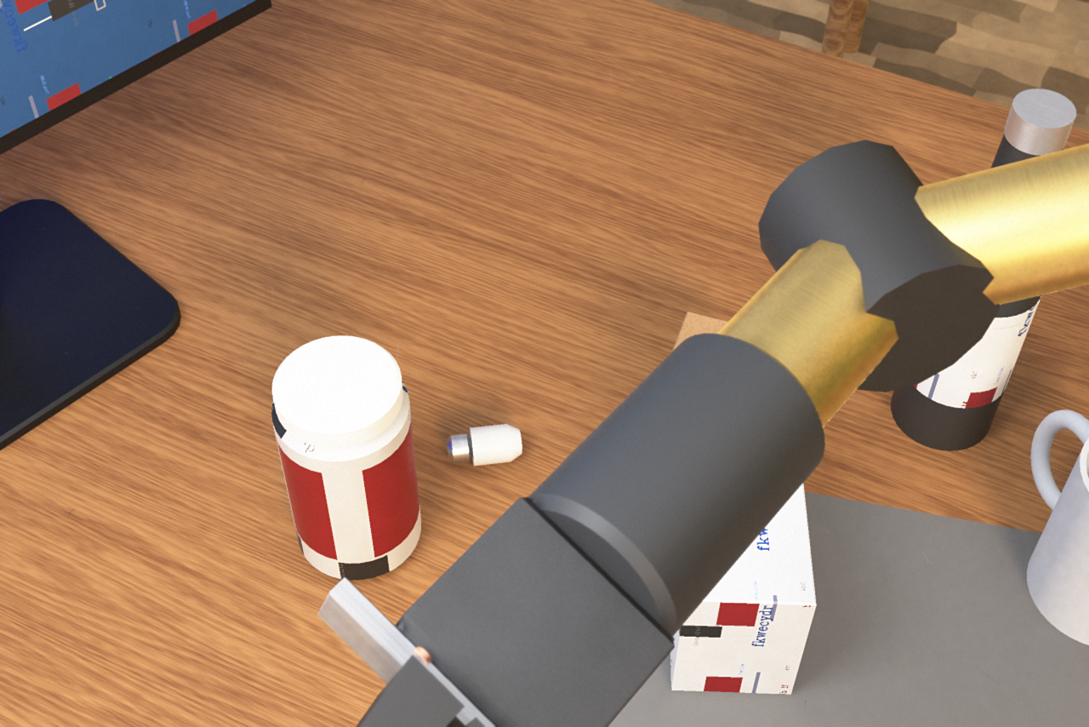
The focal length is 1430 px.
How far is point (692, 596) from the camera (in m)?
0.368
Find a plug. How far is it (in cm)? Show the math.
Location: (486, 445)
Endpoints: (447, 449), (521, 441)
Size in the image = √((521 − 447)² + (449 − 441)²) = 74 px
Physical size ≈ 4.2 cm
Distance from the camera = focal length × physical size / size in the image = 1430 × 4.2 / 74 = 81.2 cm
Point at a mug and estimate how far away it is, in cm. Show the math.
Location: (1063, 532)
Endpoints: (1057, 410), (1057, 628)
Size in the image = 628 − 410 = 218 px
Physical size ≈ 11.6 cm
Distance from the camera = focal length × physical size / size in the image = 1430 × 11.6 / 218 = 76.1 cm
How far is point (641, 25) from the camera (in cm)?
111.8
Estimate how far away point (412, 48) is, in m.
1.096
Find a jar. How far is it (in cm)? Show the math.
Location: (347, 456)
Endpoints: (283, 470), (412, 445)
Size in the image = √((412 − 283)² + (470 − 445)²) = 131 px
Physical size ≈ 6.6 cm
Distance from the camera = focal length × physical size / size in the image = 1430 × 6.6 / 131 = 72.0 cm
